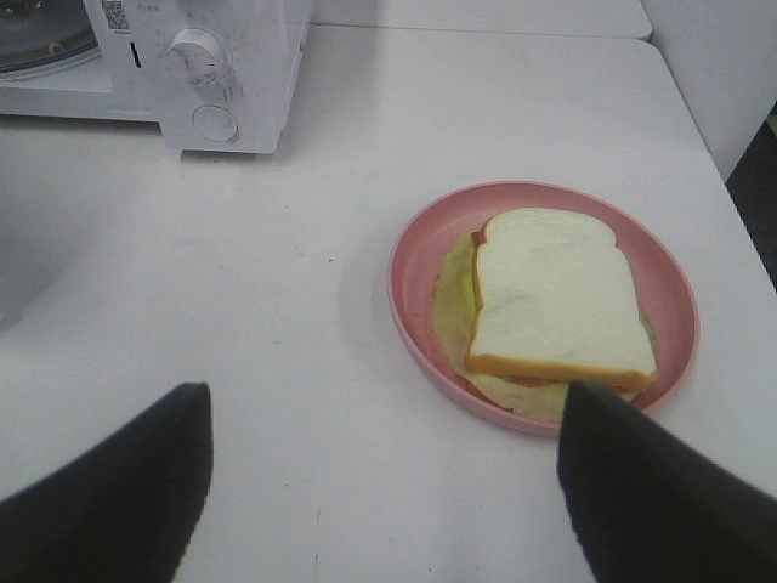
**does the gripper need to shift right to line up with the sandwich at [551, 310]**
yes

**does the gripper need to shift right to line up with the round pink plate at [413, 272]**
yes

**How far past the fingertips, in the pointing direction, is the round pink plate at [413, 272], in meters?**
approximately 0.310 m

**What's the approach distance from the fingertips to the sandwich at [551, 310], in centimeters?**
approximately 23.7 cm

